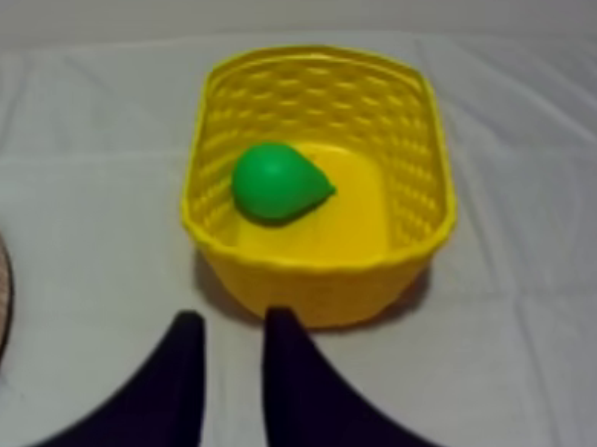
Q1. is the pear over 0.11 meters wide
Yes or no?
A1. no

Q2. Depth of the pear from the viewer?
A2. 0.458 meters

